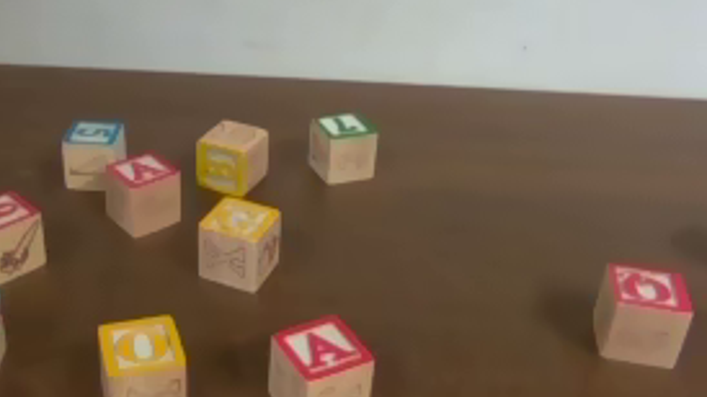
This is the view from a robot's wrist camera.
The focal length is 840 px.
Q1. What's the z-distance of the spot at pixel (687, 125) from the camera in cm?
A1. It's roughly 60.9 centimeters from the lens.

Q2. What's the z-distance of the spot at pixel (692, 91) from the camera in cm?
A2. It's roughly 64.7 centimeters from the lens.

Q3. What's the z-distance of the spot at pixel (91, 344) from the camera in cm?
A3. It's roughly 35.5 centimeters from the lens.

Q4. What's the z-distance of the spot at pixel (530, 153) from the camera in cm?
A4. It's roughly 55.2 centimeters from the lens.

